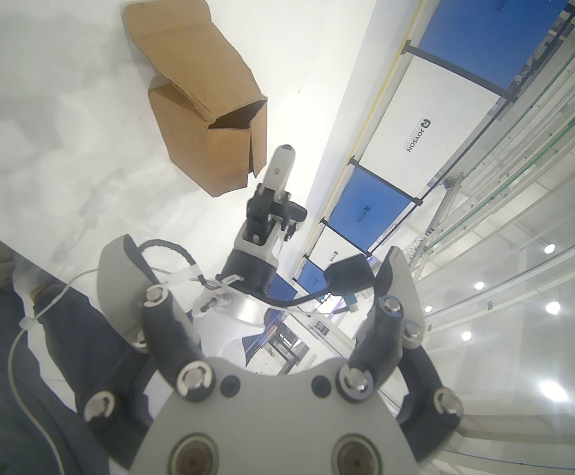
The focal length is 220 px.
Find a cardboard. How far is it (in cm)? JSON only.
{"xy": [210, 113], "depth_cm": 16.6}
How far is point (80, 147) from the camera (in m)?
0.174
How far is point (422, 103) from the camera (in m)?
2.349
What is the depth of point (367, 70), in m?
1.980
